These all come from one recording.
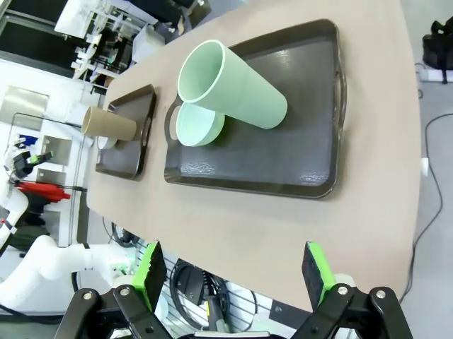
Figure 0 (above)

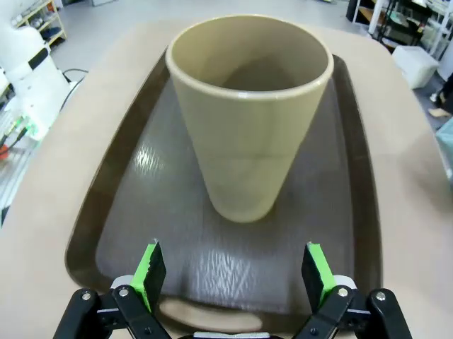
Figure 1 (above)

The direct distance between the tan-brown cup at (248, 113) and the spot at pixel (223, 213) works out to 142 mm.
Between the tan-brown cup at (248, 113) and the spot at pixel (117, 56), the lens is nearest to the tan-brown cup at (248, 113).
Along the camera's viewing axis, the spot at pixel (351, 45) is 416 mm out.
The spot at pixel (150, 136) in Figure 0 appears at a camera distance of 681 mm.
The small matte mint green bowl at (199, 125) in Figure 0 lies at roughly 474 mm from the camera.
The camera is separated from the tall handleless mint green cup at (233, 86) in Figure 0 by 292 mm.
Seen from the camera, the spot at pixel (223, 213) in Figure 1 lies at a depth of 231 mm.
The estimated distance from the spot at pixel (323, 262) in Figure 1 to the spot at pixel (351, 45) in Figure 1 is 467 mm.
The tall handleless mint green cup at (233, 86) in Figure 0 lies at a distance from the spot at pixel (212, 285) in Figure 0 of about 519 mm.
